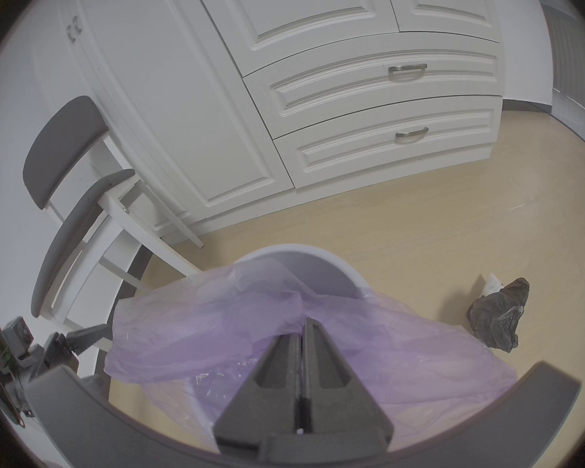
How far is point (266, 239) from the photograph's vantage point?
1.968 ft

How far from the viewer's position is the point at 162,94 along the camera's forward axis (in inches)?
12.78

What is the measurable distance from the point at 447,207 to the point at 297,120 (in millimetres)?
489

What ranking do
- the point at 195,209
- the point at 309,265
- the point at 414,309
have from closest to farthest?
the point at 309,265
the point at 414,309
the point at 195,209

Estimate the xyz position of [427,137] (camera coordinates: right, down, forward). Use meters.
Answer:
(0.413, -0.293, 0.399)

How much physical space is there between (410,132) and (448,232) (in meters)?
0.30

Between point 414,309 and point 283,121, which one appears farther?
point 283,121

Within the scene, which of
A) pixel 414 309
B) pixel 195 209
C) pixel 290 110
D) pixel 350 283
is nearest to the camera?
pixel 350 283

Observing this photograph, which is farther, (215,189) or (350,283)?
(215,189)

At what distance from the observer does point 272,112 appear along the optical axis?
38.9cm

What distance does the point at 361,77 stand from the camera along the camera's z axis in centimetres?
30.8

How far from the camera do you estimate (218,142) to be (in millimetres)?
452

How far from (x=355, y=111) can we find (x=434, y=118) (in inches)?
9.85

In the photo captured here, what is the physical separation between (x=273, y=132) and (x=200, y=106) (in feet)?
0.71

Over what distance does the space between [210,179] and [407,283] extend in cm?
65.3

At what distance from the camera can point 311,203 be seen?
0.63m

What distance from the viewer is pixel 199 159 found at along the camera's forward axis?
491mm

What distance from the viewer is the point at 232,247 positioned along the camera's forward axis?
644 millimetres

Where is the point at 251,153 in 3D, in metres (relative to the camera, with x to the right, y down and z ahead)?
(-0.123, -0.239, 0.482)

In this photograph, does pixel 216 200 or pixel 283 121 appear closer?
pixel 283 121

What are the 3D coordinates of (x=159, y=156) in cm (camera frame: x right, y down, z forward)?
(-44.9, -25.8, 46.9)

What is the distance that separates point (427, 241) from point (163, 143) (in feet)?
2.67

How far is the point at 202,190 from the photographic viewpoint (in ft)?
1.92
